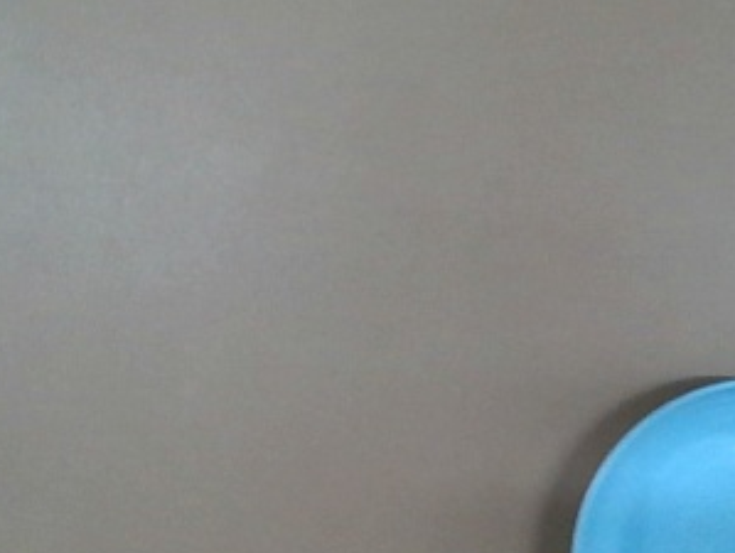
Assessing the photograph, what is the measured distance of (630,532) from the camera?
50.4 cm

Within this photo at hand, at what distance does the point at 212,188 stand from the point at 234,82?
0.058m

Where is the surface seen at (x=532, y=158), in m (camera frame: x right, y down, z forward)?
(0.089, -0.063, 0.513)

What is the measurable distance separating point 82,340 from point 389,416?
17.2cm

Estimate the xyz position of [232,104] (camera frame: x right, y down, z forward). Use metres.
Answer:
(-0.072, -0.091, 0.518)

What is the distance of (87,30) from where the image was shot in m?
0.521

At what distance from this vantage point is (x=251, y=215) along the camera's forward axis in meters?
0.518

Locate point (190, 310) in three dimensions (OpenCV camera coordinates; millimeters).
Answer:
(-95, 19, 520)

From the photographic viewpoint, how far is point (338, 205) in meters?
0.517

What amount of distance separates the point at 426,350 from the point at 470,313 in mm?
31

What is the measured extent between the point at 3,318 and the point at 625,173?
345 millimetres

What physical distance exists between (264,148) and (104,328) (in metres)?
0.130

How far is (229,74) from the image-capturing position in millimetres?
518

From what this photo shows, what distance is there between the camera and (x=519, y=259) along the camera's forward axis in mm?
514

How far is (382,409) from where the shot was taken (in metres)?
0.517

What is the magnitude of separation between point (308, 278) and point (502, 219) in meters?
0.109

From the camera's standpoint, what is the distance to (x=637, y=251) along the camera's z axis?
20.15 inches

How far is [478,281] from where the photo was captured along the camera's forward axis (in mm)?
515
